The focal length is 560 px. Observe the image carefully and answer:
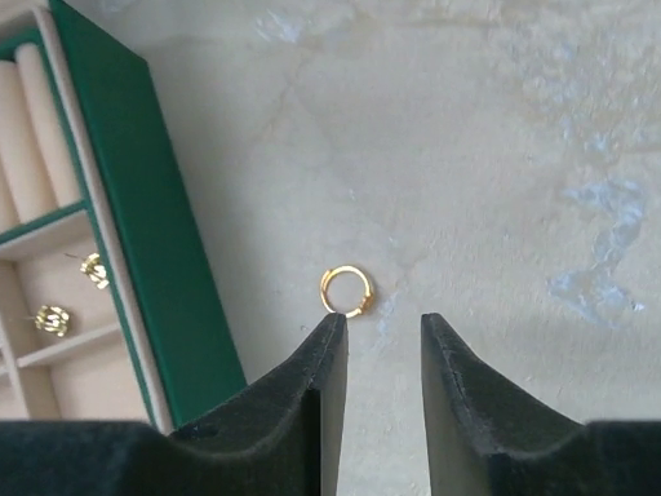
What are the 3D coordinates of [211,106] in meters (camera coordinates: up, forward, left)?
(0.062, 0.257, 0.052)

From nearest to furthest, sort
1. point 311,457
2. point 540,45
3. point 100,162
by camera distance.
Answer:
point 311,457 → point 100,162 → point 540,45

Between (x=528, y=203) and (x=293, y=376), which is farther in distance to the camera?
(x=528, y=203)

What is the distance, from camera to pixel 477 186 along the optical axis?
0.740ft

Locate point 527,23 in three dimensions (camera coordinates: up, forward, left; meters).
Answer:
(0.092, 0.226, -0.081)

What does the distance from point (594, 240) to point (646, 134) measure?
0.153 ft

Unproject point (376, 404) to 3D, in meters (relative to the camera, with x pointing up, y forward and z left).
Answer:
(-0.065, 0.228, -0.019)

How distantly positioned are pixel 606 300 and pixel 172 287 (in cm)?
16.6

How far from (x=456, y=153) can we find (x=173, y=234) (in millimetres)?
118

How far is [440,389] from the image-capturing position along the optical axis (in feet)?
0.32

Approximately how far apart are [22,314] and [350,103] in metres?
0.15

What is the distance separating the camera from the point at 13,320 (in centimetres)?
21.2

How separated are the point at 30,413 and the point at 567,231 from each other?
0.687ft

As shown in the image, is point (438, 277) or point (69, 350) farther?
point (438, 277)

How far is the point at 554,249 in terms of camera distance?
0.22 m

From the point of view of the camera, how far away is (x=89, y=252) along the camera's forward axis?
8.47 inches

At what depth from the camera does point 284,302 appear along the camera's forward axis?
0.791ft

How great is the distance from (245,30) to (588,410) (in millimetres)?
216

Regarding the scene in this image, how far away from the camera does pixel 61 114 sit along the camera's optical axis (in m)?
0.20

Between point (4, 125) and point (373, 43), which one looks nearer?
point (4, 125)

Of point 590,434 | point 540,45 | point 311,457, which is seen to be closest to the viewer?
point 590,434

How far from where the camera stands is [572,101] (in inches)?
8.63

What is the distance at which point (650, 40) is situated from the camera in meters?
0.21
